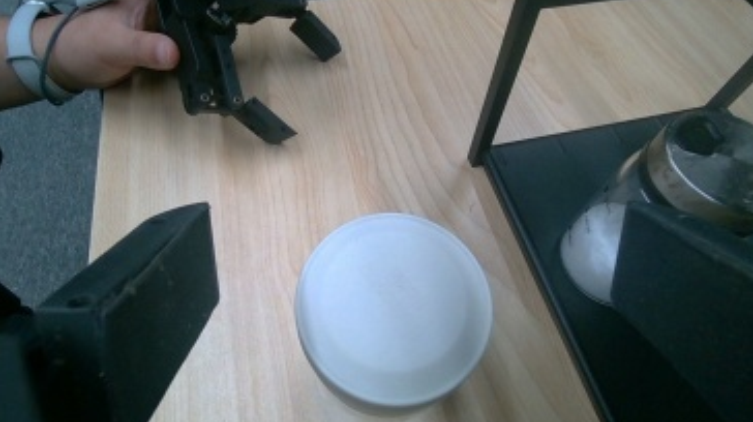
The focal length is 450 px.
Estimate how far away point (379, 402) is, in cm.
11.2
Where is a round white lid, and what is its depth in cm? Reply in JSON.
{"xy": [394, 307], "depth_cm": 12.4}
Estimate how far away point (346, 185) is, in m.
0.31
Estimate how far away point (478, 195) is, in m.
0.30
